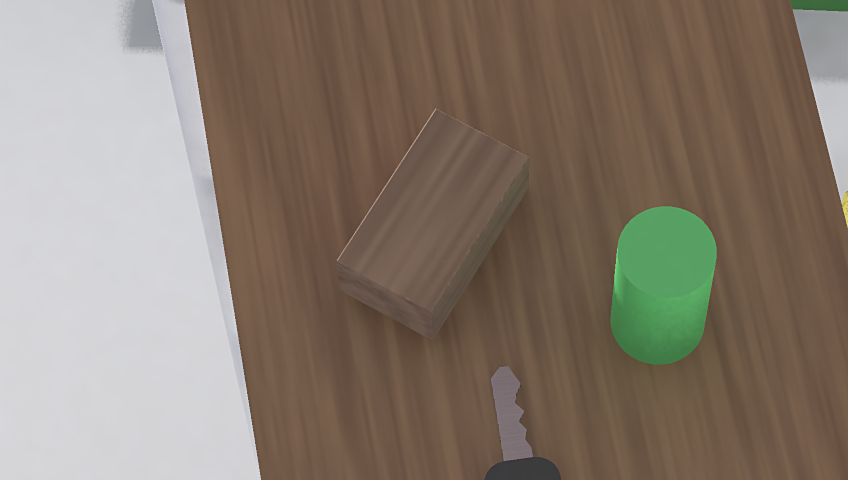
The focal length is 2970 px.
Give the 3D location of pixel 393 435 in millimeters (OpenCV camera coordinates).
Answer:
(-9, 56, 842)

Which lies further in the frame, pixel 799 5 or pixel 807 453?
pixel 799 5

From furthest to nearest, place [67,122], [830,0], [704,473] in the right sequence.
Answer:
[67,122], [830,0], [704,473]

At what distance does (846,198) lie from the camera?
149.9 centimetres

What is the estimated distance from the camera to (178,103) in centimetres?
99.2

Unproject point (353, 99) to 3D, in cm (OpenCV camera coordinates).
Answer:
(-2.1, -4.2, 88.5)

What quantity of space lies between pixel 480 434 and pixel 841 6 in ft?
2.130

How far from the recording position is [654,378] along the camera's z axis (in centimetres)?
84.7

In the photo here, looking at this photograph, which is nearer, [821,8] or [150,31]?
[821,8]

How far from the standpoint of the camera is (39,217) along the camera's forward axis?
153.2 centimetres

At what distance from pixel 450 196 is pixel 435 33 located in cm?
6.8

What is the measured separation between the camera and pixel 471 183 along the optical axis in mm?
848

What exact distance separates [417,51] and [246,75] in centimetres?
5.2

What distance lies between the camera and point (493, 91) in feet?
2.903

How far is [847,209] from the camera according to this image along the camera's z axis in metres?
1.497

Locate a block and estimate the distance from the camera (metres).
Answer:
[433,224], 0.844 metres

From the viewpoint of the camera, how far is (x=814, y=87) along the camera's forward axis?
1.552m

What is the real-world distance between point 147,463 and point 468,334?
2.122 ft
